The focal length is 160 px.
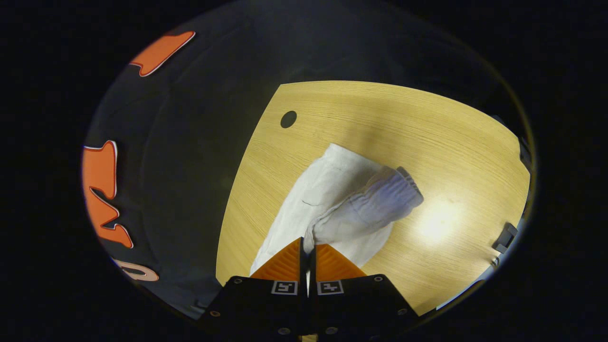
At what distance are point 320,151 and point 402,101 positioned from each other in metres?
0.205

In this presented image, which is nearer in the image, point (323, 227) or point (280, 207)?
point (323, 227)

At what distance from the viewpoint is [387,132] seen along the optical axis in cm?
22.4

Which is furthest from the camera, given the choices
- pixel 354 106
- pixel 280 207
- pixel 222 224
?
pixel 222 224

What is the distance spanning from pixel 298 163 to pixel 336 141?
0.096m

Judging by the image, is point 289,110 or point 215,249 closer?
point 289,110

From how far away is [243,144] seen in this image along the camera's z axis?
0.454m

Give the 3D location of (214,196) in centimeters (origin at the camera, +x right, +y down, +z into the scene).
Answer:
(-30.2, 8.2, 44.1)

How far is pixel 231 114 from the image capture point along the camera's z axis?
0.383 metres

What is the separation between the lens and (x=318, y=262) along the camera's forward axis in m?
0.094

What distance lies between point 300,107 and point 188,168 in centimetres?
37.0

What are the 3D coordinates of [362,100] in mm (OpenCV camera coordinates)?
(118, -174, 262)

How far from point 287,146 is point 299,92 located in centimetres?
19.6

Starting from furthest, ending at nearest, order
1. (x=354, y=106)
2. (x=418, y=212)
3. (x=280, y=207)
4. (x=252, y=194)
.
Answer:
(x=252, y=194), (x=280, y=207), (x=354, y=106), (x=418, y=212)

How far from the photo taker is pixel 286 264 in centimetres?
9.1

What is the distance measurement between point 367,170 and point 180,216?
1.804 feet

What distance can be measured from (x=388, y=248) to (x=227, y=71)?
0.587m

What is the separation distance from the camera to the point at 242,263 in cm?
39.0

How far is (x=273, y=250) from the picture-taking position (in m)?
0.306

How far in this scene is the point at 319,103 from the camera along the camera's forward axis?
32.5 cm

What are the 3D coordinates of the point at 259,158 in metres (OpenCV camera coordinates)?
(-0.129, -0.051, 0.412)

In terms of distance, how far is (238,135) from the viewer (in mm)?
430
